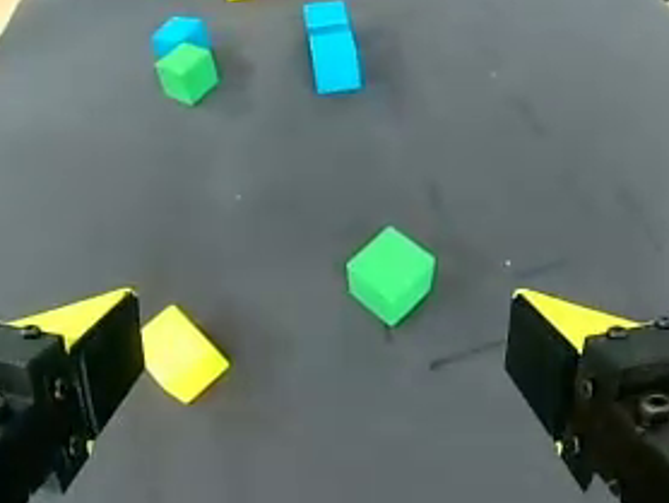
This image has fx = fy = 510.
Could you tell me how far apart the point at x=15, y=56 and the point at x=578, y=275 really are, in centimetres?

51.2 centimetres

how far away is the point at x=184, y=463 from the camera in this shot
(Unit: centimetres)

22.0 centimetres

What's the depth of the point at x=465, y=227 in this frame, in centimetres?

27.6 centimetres

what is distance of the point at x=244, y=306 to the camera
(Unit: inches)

10.3 inches

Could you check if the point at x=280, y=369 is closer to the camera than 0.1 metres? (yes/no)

no

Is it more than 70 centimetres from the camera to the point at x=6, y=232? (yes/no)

no

